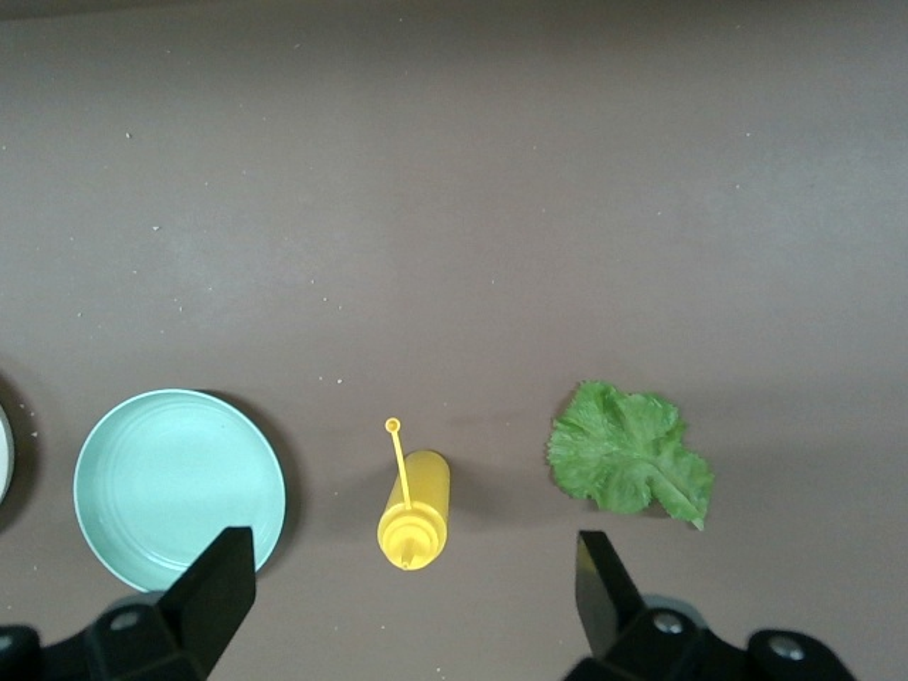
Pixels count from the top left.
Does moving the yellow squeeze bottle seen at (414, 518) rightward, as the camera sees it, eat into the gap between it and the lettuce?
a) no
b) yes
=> b
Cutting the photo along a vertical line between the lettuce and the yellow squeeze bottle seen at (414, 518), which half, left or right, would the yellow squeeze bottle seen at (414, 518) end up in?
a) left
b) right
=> a
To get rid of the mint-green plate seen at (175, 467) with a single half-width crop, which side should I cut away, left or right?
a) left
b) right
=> a
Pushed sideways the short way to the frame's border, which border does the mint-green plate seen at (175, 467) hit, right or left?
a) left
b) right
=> a
